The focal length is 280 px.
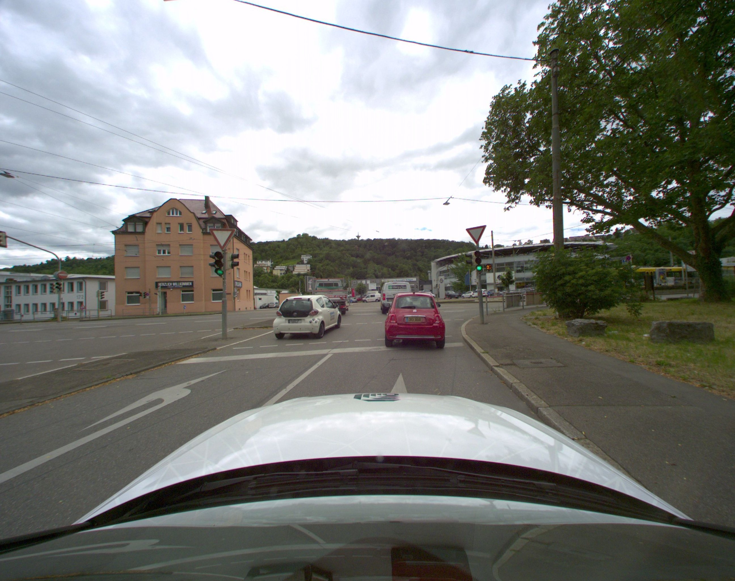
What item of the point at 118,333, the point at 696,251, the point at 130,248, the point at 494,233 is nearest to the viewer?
the point at 118,333

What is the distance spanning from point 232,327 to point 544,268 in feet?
42.8

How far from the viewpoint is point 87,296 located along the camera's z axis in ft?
151

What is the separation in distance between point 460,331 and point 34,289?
241 feet

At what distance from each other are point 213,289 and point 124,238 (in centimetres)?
1357

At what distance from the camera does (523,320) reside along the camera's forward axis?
1068cm

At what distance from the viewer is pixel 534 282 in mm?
10311

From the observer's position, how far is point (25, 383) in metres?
4.93

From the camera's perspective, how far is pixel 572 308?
9456mm

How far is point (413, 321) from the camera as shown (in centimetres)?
706

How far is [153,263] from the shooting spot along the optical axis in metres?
39.4

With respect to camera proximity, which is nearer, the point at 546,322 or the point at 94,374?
the point at 94,374

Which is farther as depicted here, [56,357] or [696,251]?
[696,251]

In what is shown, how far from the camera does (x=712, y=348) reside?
16.8 ft

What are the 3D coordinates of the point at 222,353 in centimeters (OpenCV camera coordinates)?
(-397, 167, 726)

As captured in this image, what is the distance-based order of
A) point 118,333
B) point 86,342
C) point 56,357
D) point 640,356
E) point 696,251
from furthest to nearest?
point 696,251
point 118,333
point 86,342
point 56,357
point 640,356

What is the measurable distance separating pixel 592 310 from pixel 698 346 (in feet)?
18.3

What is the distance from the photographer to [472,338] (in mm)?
8030

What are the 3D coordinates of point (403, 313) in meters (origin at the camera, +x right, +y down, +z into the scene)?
(0.79, 0.62, 7.15)

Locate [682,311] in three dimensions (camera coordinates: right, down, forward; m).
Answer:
(12.98, 0.92, 11.54)

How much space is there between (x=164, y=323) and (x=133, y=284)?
32.3m

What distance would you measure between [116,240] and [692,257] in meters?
58.3

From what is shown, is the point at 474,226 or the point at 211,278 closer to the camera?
the point at 474,226
